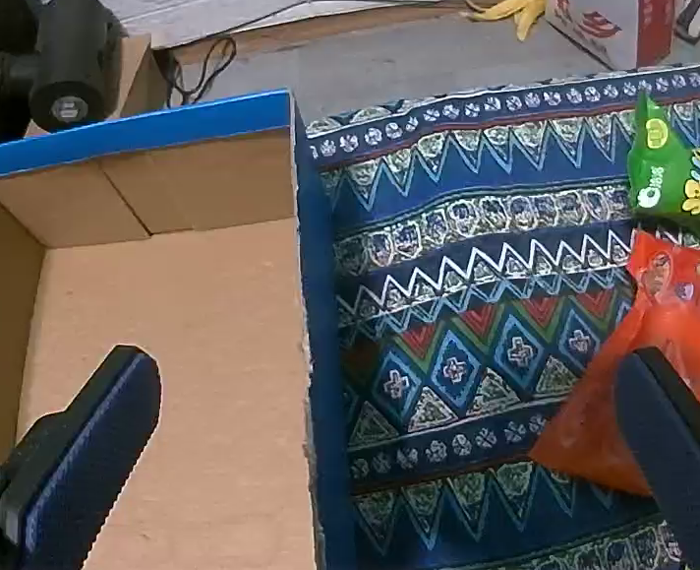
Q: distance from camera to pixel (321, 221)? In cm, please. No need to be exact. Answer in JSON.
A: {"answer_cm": 32}
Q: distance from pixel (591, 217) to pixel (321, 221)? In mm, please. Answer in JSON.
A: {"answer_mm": 163}
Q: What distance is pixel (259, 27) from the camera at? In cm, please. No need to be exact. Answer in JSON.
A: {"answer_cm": 95}
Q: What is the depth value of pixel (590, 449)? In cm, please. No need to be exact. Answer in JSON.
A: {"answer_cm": 27}
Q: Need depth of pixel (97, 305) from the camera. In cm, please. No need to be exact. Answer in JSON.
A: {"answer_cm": 38}
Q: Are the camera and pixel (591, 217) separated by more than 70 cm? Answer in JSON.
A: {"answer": false}
